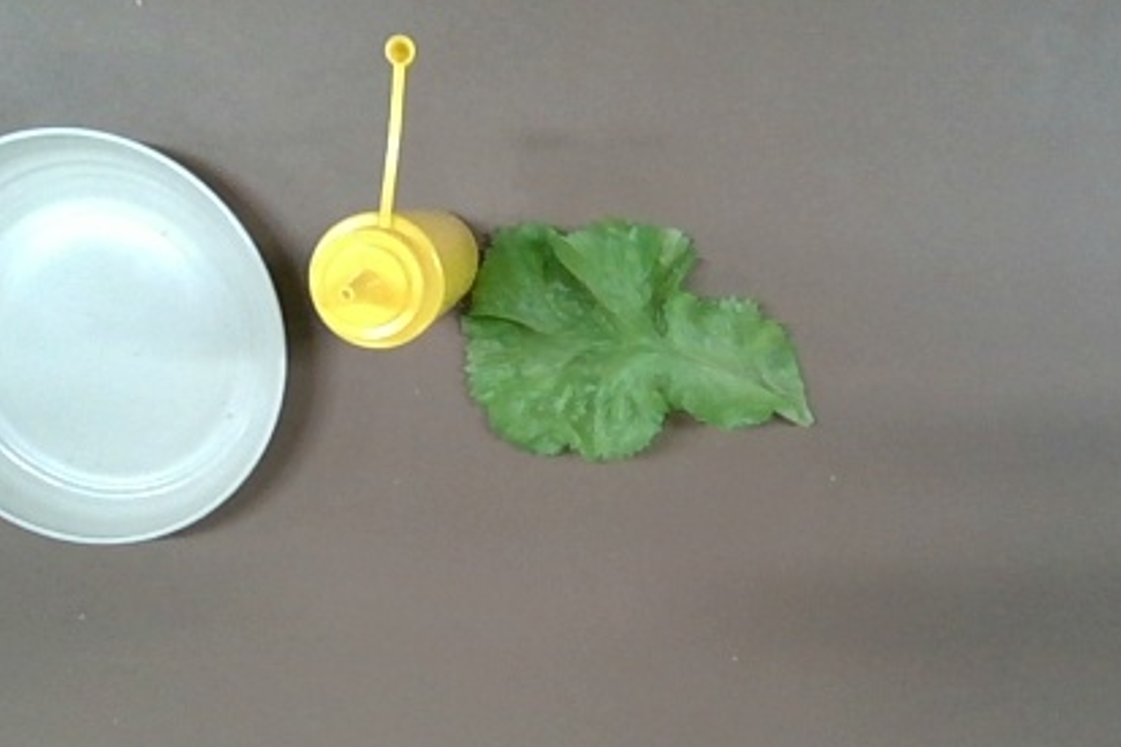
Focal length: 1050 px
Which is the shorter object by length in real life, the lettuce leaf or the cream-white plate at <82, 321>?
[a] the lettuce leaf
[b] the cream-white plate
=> a
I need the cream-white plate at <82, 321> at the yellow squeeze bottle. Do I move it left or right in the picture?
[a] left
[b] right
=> b
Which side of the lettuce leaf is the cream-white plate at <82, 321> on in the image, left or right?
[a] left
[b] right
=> a
